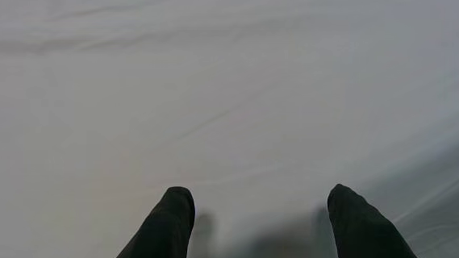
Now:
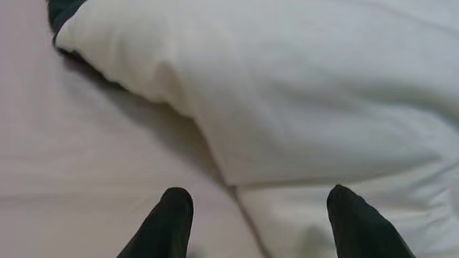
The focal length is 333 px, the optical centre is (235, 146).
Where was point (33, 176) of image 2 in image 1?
[136, 10]
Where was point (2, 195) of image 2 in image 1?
[112, 28]
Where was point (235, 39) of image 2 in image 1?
out of view
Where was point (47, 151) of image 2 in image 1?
out of view
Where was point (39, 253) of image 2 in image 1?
[155, 71]
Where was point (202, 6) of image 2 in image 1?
out of view
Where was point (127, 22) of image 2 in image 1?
out of view
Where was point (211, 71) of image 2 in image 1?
out of view
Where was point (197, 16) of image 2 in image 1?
out of view
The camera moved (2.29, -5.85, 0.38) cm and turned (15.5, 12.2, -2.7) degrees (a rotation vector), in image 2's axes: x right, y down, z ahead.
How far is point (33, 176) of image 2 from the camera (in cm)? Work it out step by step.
Same point in image 1: (136, 10)
Lens distortion: small
With the camera's turn undone = (136, 10) rotated by (-15.5, -12.2, 2.7) degrees = (68, 94)
Disparity in y = 94 - 176 = -82 px
Pixels from centre = 94 - 146 = -52 px
Depth = (focal length * move down - pixels from centre * move ahead) / disparity = (333 * (-5.85) - (-52) * 0.38) / (-82) = (-1948.05 - (-19.76)) / (-82) = -1928.29 / (-82) = 23.5 cm
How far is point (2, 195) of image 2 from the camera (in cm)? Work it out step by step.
Same point in image 1: (112, 28)
Lens distortion: small
With the camera's turn undone = (112, 28) rotated by (-15.5, -12.2, 2.7) degrees = (38, 108)
Disparity in y = 108 - 195 = -87 px
Pixels from centre = 108 - 146 = -38 px
Depth = (focal length * move down - pixels from centre * move ahead) / disparity = (333 * (-5.85) - (-38) * 0.38) / (-87) = (-1948.05 - (-14.44)) / (-87) = -1933.61 / (-87) = 22.2 cm
